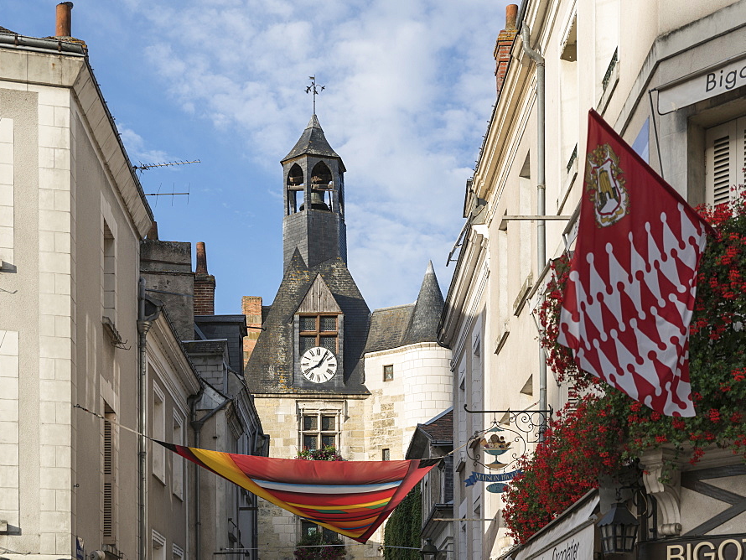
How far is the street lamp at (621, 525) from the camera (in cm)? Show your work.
Edge pixels: (618, 502), (618, 553)
Physical span: about 32.3 cm
Span in pixels = 553 - 502 = 51 px
Focal length: about 1240 px
Distance from the camera = focal length * physical span / span in pixels = 1240 * 32.3 / 51 = 785.3 cm
